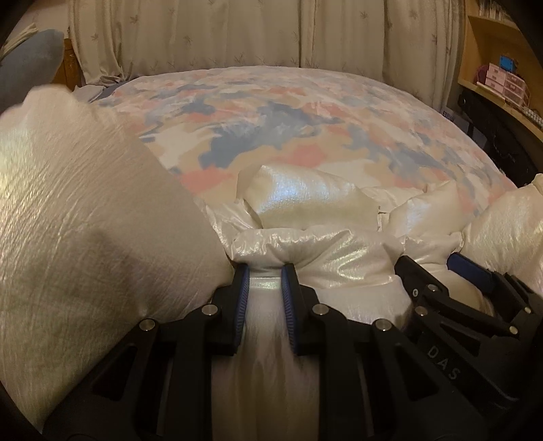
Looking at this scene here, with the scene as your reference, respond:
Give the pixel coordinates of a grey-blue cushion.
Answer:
(27, 61)

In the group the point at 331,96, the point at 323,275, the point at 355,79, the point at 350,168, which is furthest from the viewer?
the point at 355,79

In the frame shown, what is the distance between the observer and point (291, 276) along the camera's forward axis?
0.360 ft

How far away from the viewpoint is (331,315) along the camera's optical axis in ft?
0.245

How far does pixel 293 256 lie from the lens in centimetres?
13.0

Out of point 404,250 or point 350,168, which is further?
point 350,168

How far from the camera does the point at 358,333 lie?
2.69 inches

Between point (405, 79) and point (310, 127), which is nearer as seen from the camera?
point (310, 127)

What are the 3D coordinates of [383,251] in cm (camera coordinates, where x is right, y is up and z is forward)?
(8.4, -2.7, 13.4)

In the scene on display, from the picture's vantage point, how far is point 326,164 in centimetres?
25.7

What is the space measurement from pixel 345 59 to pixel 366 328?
1.416 metres

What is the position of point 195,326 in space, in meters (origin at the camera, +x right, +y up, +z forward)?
(-0.028, -0.043, 0.068)

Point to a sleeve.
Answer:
(68, 204)

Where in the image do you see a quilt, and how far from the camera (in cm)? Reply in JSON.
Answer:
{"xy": [288, 129], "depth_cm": 32.4}

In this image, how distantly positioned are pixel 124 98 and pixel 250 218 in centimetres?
77.3

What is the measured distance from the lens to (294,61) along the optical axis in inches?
40.25

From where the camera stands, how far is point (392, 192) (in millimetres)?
210

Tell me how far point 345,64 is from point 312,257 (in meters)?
1.367

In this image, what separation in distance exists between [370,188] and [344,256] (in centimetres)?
12.1

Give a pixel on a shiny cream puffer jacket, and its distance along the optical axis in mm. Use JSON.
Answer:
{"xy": [305, 210], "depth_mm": 160}

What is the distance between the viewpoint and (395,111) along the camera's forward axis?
511 millimetres
